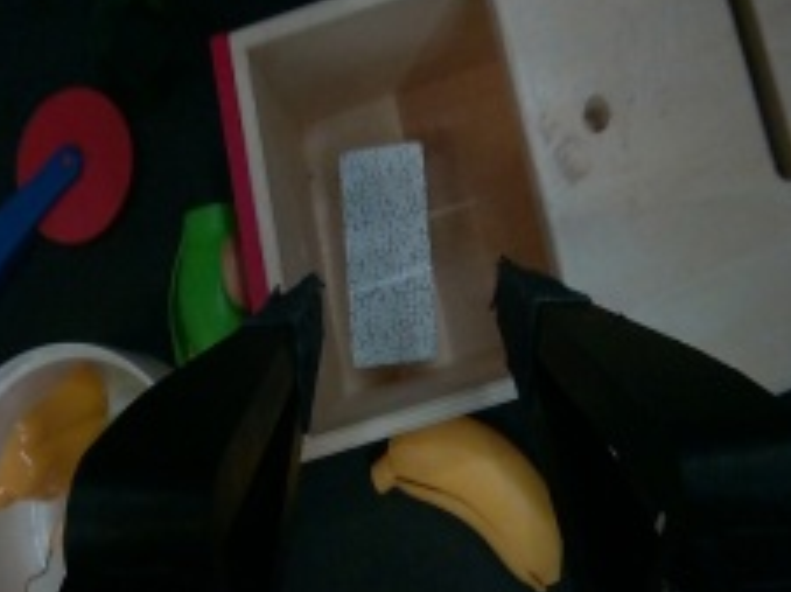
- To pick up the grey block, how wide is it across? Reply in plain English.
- Around 35 mm, I'd say.
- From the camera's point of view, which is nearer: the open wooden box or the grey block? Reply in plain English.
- Looks like the grey block.
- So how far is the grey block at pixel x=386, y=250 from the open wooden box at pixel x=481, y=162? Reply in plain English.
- Best guess: 69 mm.
